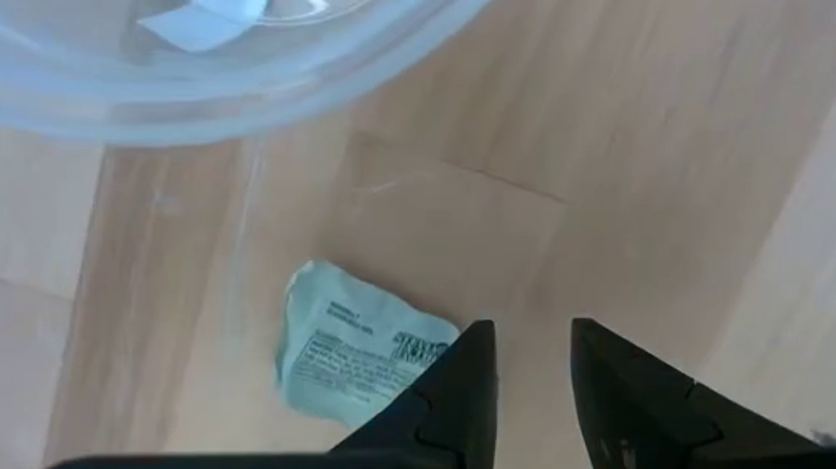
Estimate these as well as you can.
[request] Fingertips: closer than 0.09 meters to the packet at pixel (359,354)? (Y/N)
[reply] Y
